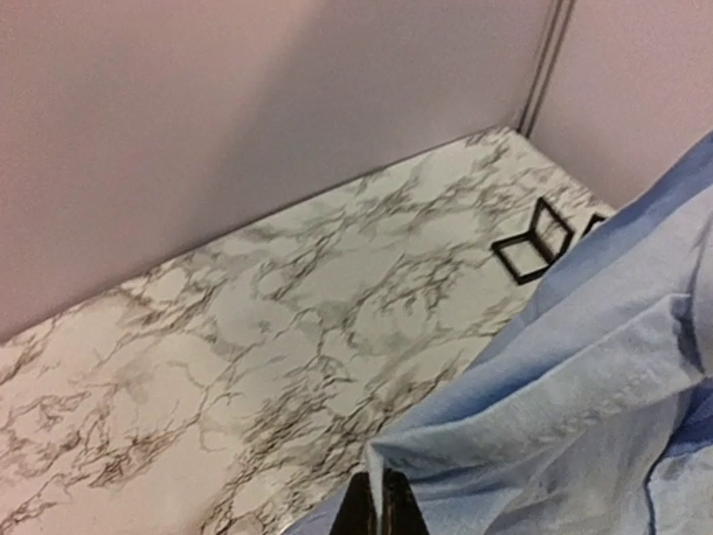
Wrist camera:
Camera-to-point (108,524) range in cm? Tell me briefly.
34.5 cm or so.
I'm wondering how far point (470,179) is from point (237,416). (Unit: cm) Tell me briefly.
roughly 47.9 cm
i need the depth for point (237,416)
(Unit: cm) Answer in a sentence.
It's 43.1 cm away.
